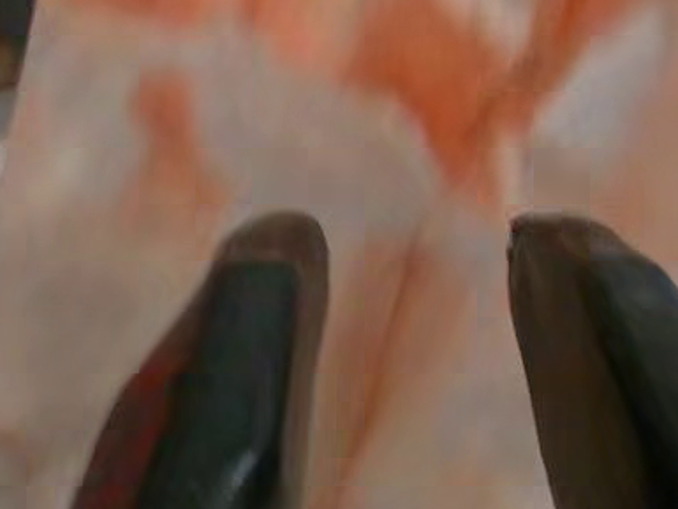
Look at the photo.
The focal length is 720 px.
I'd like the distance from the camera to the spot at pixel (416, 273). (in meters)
0.172
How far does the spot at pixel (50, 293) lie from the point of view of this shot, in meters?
0.216
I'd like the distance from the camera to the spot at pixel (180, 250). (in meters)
0.192
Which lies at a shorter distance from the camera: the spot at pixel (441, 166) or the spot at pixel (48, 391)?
spot at pixel (441, 166)
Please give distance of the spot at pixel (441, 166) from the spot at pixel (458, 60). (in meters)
0.024
